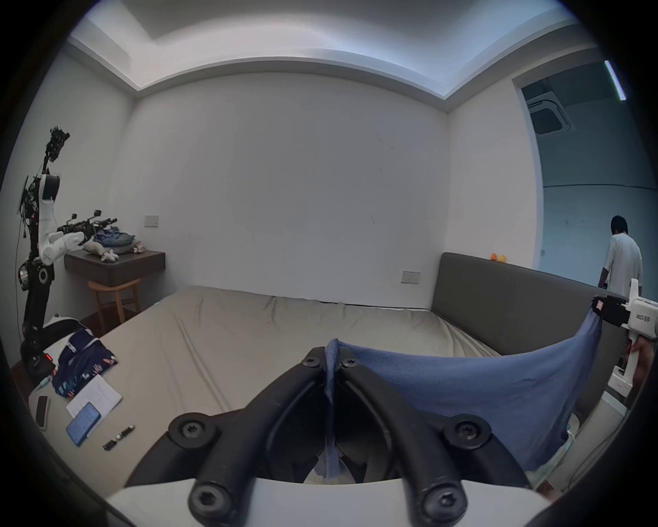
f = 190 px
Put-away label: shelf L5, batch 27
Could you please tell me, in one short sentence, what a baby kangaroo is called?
A baby kangaroo is called a joey.
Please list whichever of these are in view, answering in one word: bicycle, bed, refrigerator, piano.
Bed
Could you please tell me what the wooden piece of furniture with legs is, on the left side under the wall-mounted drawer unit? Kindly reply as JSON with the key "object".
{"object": "stool"}
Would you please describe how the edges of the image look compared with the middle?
The edges are dark and curved like a fisheye view, while the middle is clearer and brighter.
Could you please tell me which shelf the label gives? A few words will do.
Shelf L5
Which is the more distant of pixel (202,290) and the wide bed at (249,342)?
Pixel (202,290).
